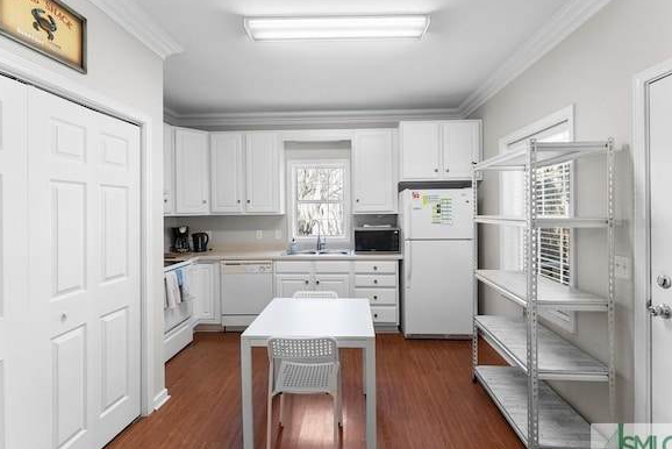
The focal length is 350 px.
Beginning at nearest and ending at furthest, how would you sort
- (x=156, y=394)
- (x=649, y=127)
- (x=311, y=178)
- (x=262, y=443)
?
(x=649, y=127) < (x=262, y=443) < (x=156, y=394) < (x=311, y=178)

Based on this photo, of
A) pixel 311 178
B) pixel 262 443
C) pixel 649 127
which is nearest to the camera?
pixel 649 127

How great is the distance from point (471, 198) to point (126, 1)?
135 inches

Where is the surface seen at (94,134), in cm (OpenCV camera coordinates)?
(-138, -52, 203)

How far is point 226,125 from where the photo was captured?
4688mm

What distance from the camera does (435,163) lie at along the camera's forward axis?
408cm

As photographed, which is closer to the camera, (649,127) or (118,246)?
(649,127)

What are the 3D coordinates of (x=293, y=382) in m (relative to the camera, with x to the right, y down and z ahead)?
(-0.23, 0.87, 1.95)

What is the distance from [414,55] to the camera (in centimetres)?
293

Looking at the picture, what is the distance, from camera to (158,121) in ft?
8.65

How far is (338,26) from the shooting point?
2.36m

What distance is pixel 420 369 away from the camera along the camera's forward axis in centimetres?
317

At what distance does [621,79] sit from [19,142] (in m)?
3.00

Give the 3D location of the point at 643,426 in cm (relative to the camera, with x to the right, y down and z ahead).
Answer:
(155, 102, 176)

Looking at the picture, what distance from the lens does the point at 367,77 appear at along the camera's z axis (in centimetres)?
339

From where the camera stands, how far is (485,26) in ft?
8.17

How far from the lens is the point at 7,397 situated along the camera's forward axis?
5.00 ft

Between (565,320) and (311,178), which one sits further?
(311,178)

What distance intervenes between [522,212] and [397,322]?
183 cm

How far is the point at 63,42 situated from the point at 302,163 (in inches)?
123

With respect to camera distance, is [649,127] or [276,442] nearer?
[649,127]

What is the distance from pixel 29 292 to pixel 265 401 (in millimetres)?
1708

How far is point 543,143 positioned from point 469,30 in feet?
3.69
